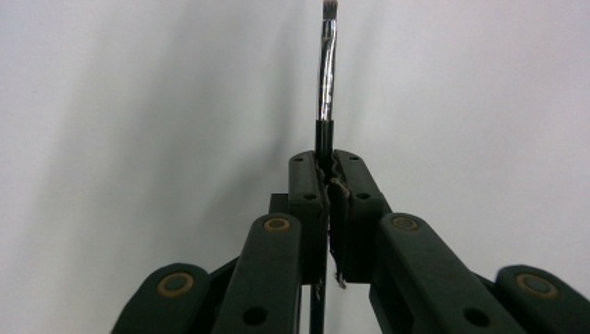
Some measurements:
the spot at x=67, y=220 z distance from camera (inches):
6
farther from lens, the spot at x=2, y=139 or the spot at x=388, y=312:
spot at x=2, y=139
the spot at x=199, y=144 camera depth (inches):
5
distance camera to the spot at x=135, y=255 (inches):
6
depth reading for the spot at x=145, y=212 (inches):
6
